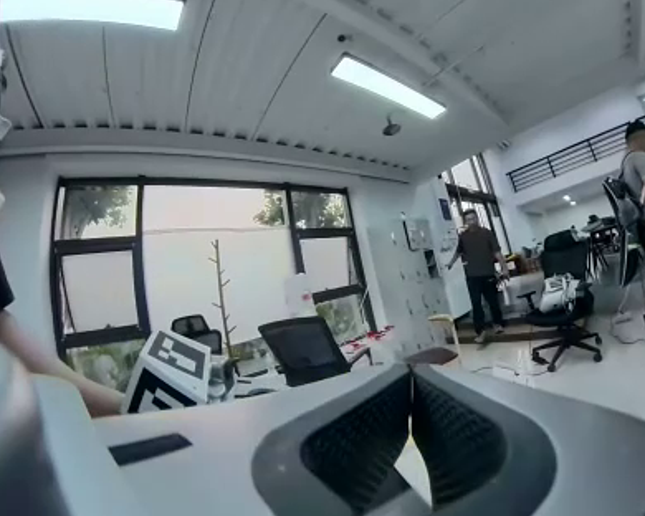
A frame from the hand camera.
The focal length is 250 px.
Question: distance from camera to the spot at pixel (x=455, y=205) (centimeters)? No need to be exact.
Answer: 452

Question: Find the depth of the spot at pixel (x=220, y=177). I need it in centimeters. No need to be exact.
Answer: 308

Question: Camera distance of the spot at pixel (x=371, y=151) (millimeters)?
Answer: 3425

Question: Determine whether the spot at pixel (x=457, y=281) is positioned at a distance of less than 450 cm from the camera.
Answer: Yep

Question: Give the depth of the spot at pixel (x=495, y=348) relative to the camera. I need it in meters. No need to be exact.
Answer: 2.29

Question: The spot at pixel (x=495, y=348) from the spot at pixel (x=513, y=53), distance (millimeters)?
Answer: 3220

